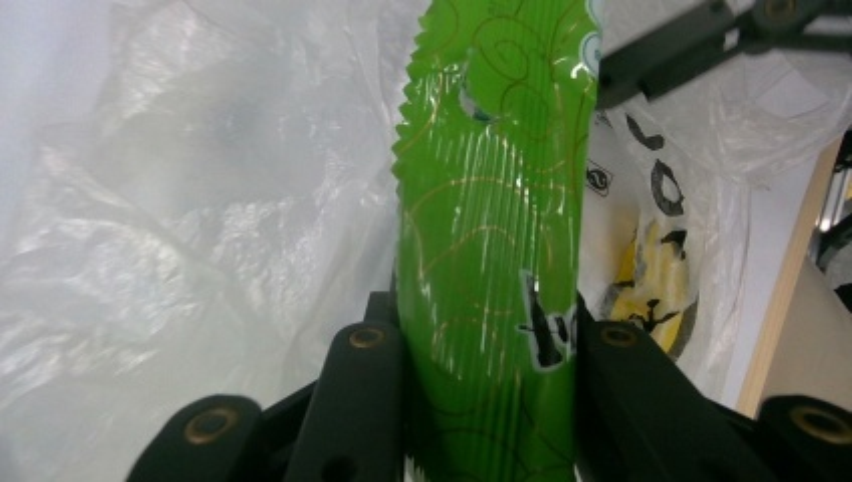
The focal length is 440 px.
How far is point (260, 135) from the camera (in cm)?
18.1
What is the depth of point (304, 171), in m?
0.18
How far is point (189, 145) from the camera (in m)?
0.17
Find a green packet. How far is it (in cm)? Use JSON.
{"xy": [489, 167], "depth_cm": 7.8}
